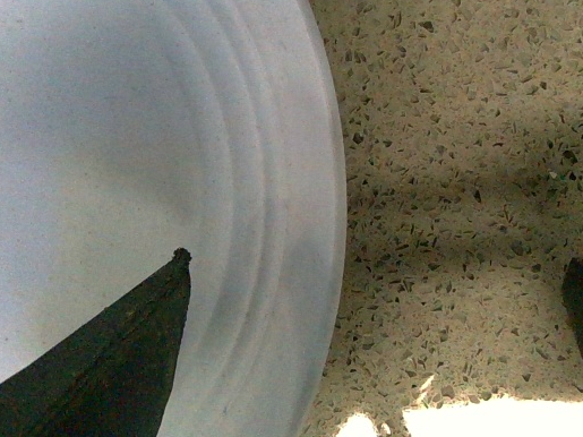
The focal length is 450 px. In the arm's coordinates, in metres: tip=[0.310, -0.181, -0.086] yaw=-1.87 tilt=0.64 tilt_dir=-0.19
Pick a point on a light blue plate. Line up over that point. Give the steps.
Light blue plate: pixel (122, 99)
Where the gripper would land: (372, 266)
Error right in the picture ≈ -0.063 m
Error up in the picture ≈ 0.041 m
Picture right, in the arm's axes = (cos(yaw), sin(yaw)) = (cos(-1.87), sin(-1.87)) = (-0.295, -0.956)
Picture up, in the arm's axes = (-sin(yaw), cos(yaw)) = (0.956, -0.295)
Move = error right × picture right + error up × picture up = -0.063 × (-0.295, -0.956) + 0.041 × (0.956, -0.295) = (0.058, 0.048) m
New position = tip + move = (0.310, -0.181) + (0.058, 0.048) = (0.368, -0.133) m
Distance to move = √(0.058² + 0.048²) = 0.075 m
Lined up already (within 0.02 m)? 0.075 ≥ 0.02, so no
